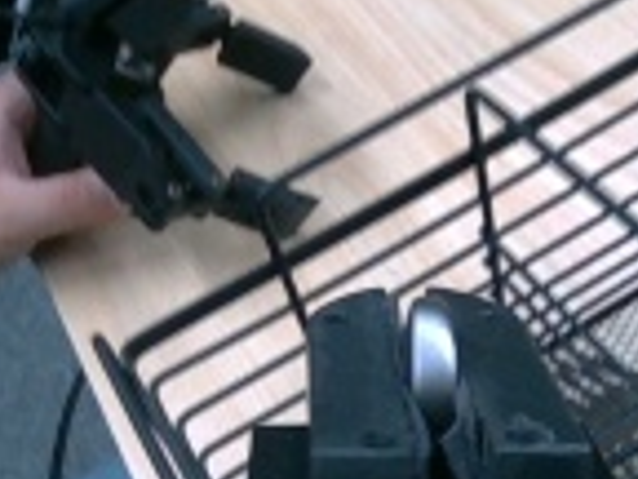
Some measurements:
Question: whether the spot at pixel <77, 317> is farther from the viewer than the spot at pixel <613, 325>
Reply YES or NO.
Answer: YES.

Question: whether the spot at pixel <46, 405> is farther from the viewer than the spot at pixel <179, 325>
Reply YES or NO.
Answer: YES.

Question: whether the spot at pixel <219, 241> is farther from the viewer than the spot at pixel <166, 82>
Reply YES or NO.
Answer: NO.

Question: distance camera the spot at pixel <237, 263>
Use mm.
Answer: 397

